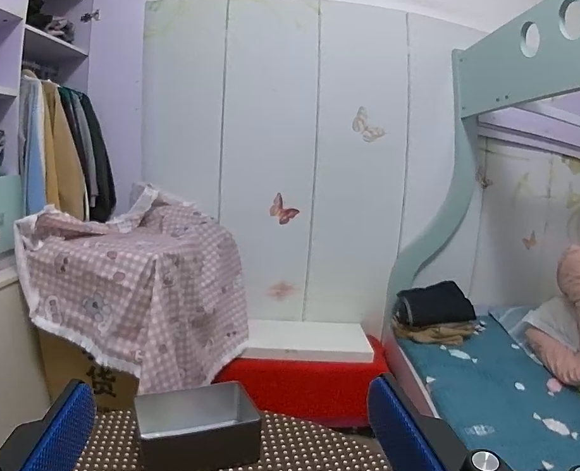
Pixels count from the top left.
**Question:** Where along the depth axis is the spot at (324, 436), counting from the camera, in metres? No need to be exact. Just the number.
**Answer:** 0.48

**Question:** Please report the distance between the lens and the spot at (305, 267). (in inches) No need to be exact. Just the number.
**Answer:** 68

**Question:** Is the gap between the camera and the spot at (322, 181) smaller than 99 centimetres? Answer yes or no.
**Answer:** No.

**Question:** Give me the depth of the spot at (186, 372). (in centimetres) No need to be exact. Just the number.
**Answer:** 106

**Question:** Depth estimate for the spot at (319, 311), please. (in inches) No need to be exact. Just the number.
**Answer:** 69

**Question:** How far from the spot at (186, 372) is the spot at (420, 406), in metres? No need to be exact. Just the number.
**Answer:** 0.76

